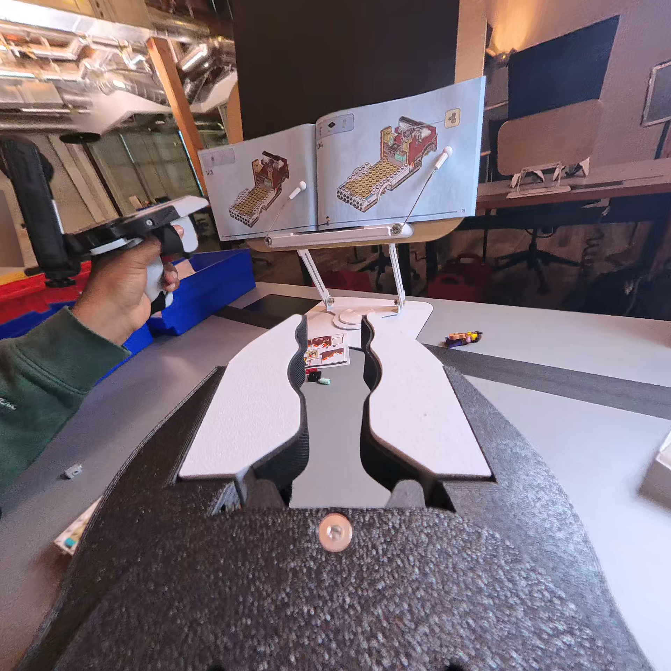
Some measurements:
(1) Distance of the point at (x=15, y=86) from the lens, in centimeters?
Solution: 389.7 cm
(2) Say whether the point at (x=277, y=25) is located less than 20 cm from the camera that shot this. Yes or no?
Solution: No
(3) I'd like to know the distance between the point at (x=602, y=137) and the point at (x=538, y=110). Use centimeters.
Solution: 344.4 cm
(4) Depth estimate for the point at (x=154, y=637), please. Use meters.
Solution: 0.039 m
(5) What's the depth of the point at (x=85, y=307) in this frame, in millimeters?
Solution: 301 mm
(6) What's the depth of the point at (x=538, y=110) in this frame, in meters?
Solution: 1.138 m
